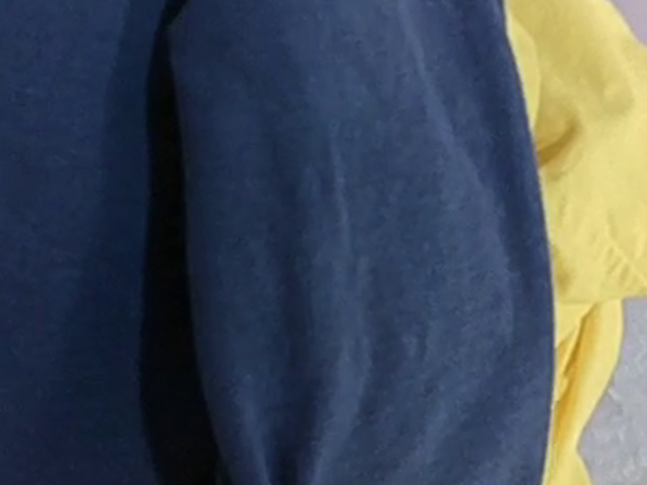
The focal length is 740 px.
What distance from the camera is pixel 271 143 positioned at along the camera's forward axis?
9.7cm

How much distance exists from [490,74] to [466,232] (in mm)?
31

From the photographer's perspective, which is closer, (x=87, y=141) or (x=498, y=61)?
(x=87, y=141)

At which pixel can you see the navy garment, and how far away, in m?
(135, 224), 0.100 m

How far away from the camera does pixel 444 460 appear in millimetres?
111

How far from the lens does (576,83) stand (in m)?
0.17

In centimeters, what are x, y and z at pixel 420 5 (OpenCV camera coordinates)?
(1.7, -4.1, 12.3)

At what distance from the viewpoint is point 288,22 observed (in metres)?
0.10

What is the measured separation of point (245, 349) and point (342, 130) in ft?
0.11

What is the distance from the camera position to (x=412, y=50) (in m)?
0.12

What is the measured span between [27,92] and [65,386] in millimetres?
41

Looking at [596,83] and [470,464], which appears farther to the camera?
[596,83]

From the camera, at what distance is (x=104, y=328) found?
0.317ft

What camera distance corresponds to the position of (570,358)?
20.9 centimetres

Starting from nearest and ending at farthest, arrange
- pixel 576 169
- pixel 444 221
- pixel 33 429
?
1. pixel 33 429
2. pixel 444 221
3. pixel 576 169

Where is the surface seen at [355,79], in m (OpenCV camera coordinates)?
(0.005, -0.024, 0.105)

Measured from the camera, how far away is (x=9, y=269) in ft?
0.30

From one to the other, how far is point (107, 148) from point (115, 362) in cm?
3.0
